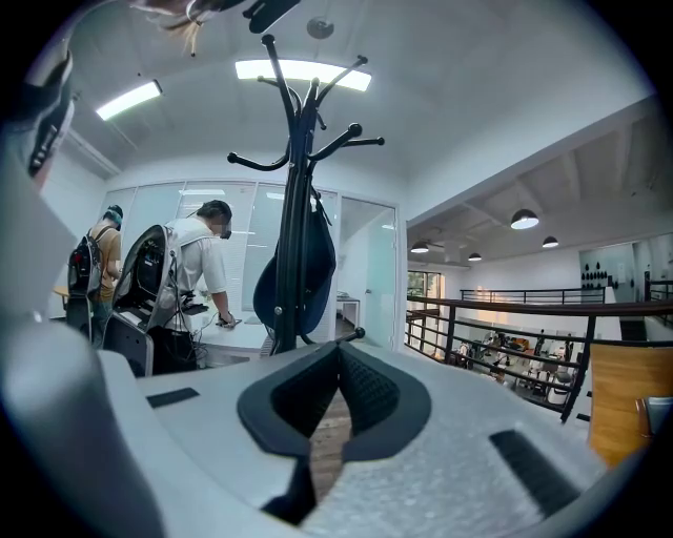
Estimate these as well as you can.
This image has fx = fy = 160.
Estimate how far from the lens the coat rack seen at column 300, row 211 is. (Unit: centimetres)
26.2
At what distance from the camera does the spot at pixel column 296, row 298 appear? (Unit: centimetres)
24.6
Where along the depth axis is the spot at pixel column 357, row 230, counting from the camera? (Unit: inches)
107.6
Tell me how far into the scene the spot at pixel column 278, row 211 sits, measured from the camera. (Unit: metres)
1.885
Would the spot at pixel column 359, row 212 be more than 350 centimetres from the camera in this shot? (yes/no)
no
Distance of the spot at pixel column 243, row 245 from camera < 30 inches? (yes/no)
no
